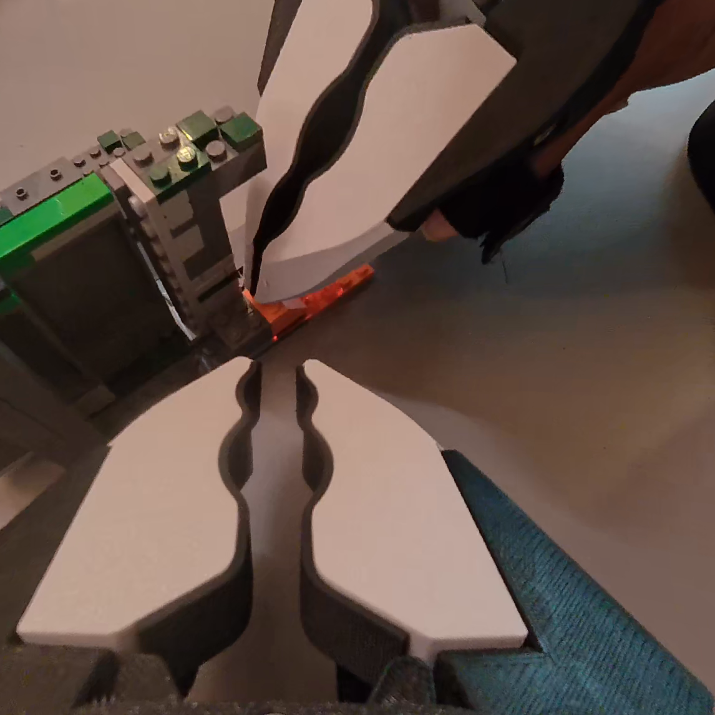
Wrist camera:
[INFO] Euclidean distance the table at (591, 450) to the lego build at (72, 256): 17 centimetres.
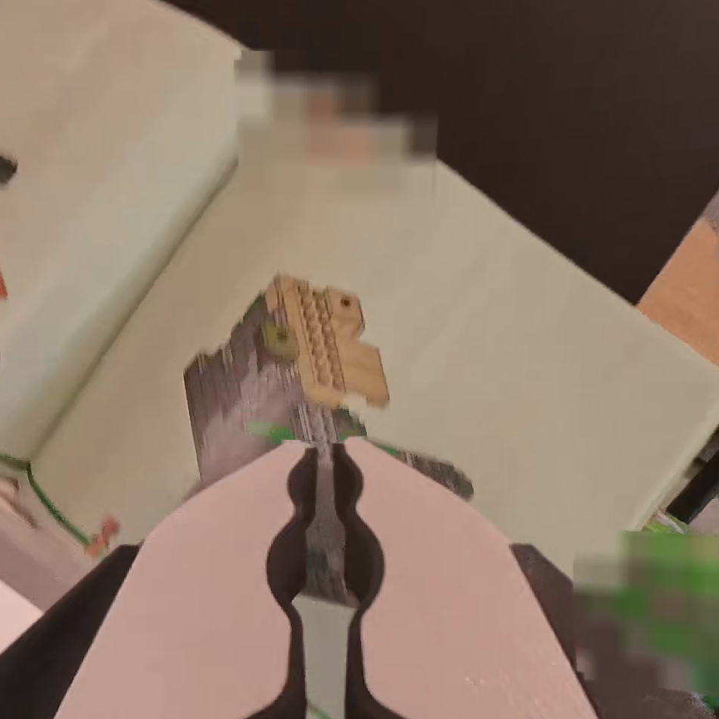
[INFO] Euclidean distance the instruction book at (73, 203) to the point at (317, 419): 12 centimetres.
